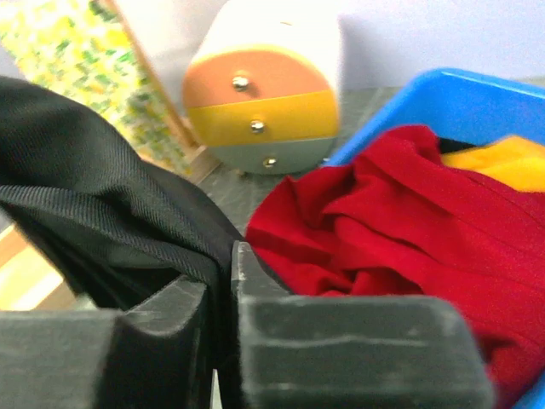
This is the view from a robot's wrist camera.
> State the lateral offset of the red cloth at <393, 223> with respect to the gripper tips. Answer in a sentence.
Measured sideways from the fingers, the position of the red cloth at <393, 223> is 15.3 centimeters right.
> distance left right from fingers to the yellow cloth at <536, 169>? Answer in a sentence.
Taken left-right from the claw, the yellow cloth at <536, 169> is located 31.5 centimeters right.
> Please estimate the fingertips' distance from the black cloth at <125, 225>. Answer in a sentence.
The black cloth at <125, 225> sits 4.6 centimeters from the gripper's fingertips.
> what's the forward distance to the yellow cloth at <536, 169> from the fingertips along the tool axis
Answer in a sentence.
Depth-wise, along the approach, the yellow cloth at <536, 169> lies in front of the fingers by 19.7 centimeters.
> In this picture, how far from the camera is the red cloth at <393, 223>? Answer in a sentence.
Relative to the camera, the red cloth at <393, 223> sits at a depth of 36.9 centimeters.
